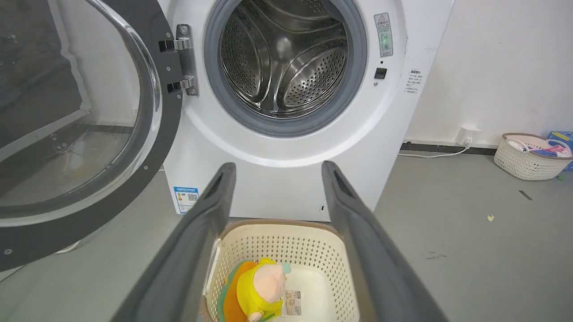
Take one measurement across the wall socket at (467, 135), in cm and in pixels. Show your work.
True span ≈ 10.4 cm
Edges: (463, 145), (472, 126)
Span in pixels = sqrt((472 - 463)^2 + (145 - 126)^2) = 21 px
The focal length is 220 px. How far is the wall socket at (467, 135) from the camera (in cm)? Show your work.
Distance = focal length * true span / span in pixels = 220 * 10.4 / 21 = 109.0 cm
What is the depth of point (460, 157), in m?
1.122
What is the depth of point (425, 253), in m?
0.639
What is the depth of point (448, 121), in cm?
106.0
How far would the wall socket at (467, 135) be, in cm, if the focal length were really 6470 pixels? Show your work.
Distance = focal length * true span / span in pixels = 6470 * 10.4 / 21 = 3204.2 cm
